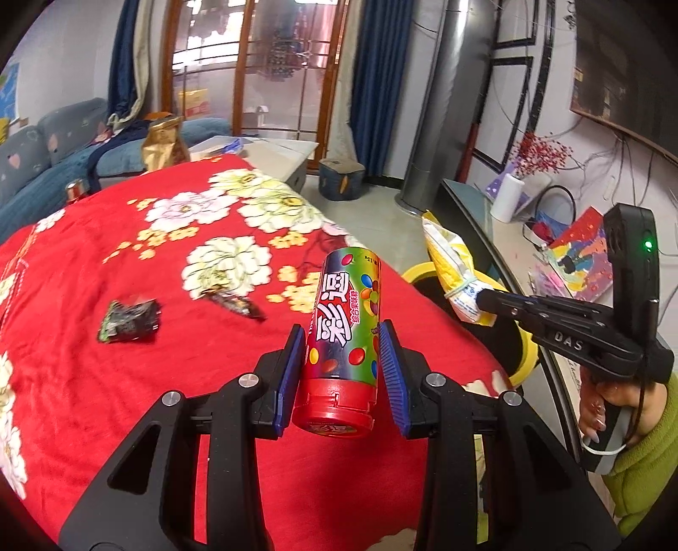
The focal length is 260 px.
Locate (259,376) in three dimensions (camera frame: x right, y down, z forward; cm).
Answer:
(-2.6, 3.6, 8.0)

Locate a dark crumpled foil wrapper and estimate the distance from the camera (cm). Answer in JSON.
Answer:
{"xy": [129, 324], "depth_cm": 18.5}

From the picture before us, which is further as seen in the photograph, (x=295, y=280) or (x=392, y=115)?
(x=392, y=115)

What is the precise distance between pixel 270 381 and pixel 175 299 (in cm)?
22.0

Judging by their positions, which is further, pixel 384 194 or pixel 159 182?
pixel 384 194

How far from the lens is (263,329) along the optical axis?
23.3 cm

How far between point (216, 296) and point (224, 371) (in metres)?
0.08

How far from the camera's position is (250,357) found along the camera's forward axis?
0.688ft

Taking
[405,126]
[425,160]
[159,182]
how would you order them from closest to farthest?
1. [159,182]
2. [425,160]
3. [405,126]

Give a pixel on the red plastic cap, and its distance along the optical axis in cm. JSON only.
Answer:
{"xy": [335, 404], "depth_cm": 8.9}

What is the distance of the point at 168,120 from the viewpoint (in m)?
0.68

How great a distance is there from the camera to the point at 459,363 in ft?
0.74

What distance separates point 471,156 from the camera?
1598 millimetres

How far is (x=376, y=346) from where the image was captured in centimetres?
11.2

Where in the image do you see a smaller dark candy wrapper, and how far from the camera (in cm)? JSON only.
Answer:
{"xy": [237, 303], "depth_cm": 23.8}

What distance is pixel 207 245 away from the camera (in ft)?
1.02

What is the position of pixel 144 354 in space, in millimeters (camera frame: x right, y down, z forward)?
(-181, 79, 185)

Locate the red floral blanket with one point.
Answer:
(127, 403)

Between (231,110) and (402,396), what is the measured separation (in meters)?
2.59

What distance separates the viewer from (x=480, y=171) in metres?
1.52

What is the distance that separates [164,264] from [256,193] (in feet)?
0.74
